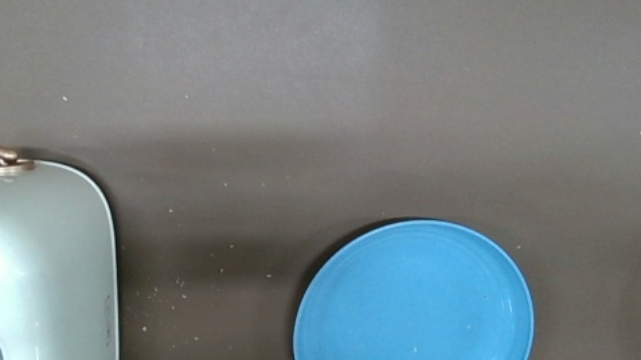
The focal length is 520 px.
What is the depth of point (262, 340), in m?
0.45
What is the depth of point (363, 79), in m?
0.41
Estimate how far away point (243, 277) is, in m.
0.43
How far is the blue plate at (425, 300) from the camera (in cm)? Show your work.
Actual size ≈ 19.8 cm
Edges: (295, 334), (532, 318)
Size in pixels = √((532 - 295)² + (334 - 318)²) = 238 px
Depth = focal length × actual size / size in pixels = 520 × 19.8 / 238 = 43.3 cm
